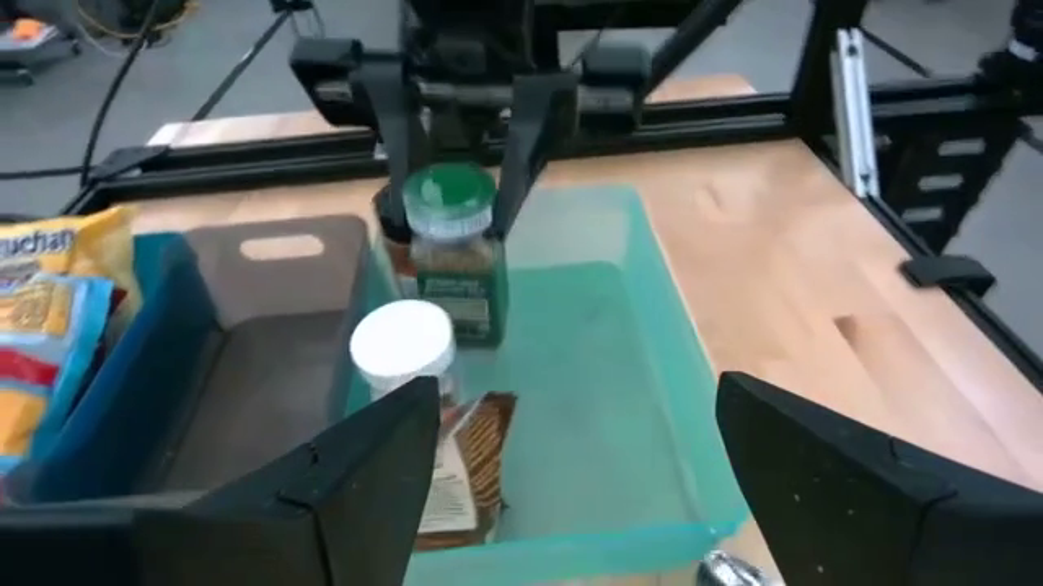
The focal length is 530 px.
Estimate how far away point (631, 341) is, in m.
0.364
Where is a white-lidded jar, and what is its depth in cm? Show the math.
Pixel: (403, 342)
Edge pixels: (351, 357), (455, 351)
Size in the image = √((455 − 351)² + (357 − 351)²) = 104 px
True size ≈ 4.4 cm
Depth = focal length × true size ÷ size in the image = 530 × 4.4 ÷ 104 = 22.4 cm
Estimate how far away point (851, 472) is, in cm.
6.8
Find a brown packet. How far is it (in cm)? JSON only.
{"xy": [465, 498], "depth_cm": 21.0}
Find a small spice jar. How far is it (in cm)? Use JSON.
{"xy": [458, 258], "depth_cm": 24.2}
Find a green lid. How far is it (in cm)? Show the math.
Pixel: (450, 189)
Edge pixels: (404, 201), (492, 201)
Size in the image = 492 − 404 = 88 px
True size ≈ 3.9 cm
Depth = focal length × true size ÷ size in the image = 530 × 3.9 ÷ 88 = 23.5 cm
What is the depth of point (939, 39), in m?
2.724
